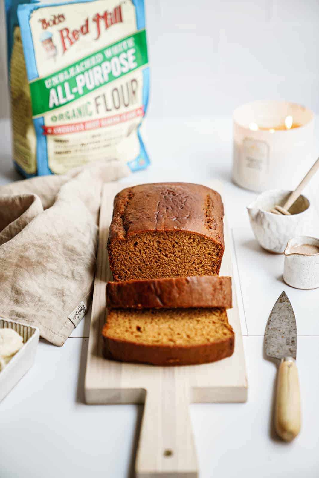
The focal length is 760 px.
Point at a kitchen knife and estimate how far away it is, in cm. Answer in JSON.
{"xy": [287, 368], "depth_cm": 65.0}
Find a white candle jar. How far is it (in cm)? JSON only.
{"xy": [272, 145], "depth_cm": 88.4}
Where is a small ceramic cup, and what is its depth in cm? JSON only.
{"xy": [277, 223], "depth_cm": 78.2}
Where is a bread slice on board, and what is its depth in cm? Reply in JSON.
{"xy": [168, 335], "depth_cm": 66.5}
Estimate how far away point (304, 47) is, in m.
1.065
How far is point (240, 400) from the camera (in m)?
0.651
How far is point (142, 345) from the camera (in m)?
0.652
